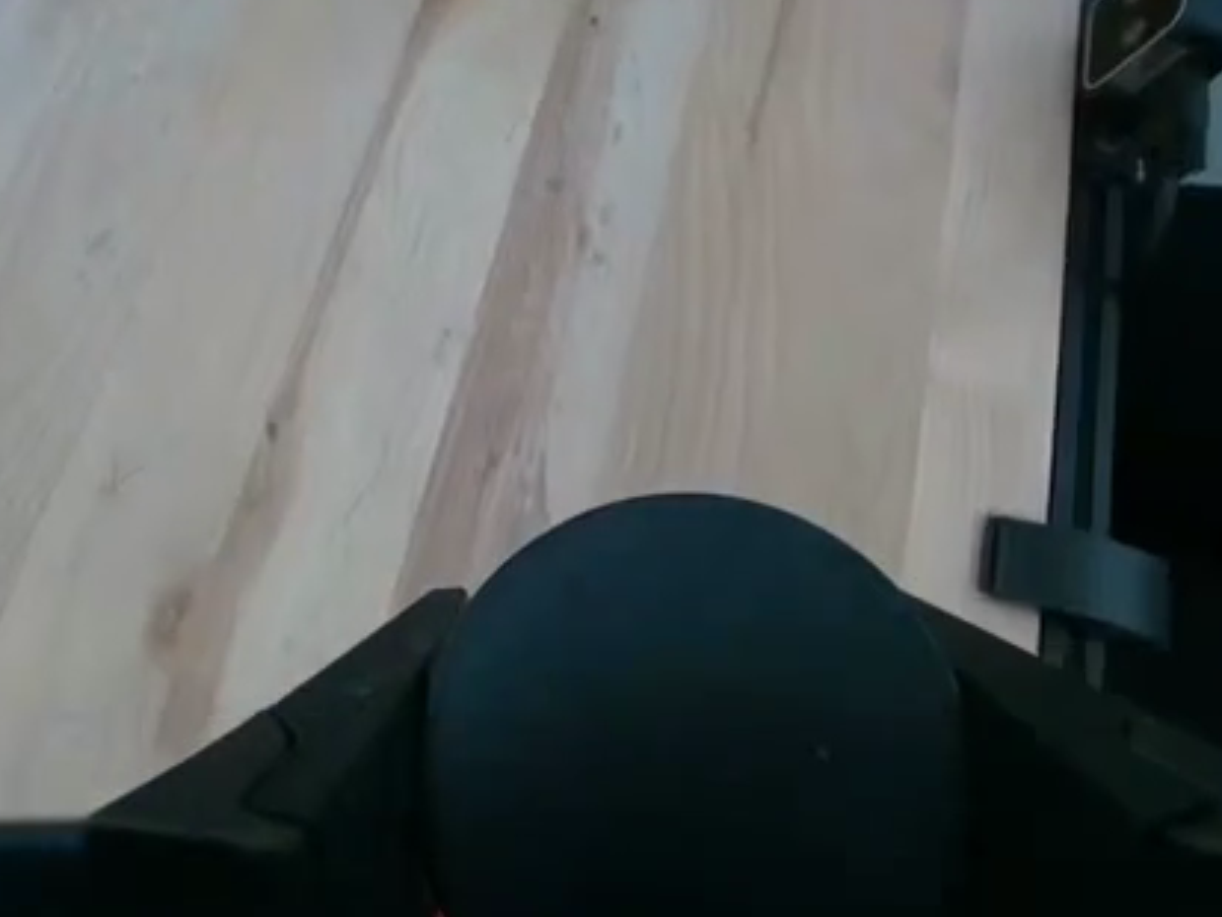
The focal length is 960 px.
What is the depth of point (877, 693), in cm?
7.5
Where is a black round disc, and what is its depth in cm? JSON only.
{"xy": [687, 735], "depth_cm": 7.4}
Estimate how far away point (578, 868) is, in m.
0.070
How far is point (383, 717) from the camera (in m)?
0.074
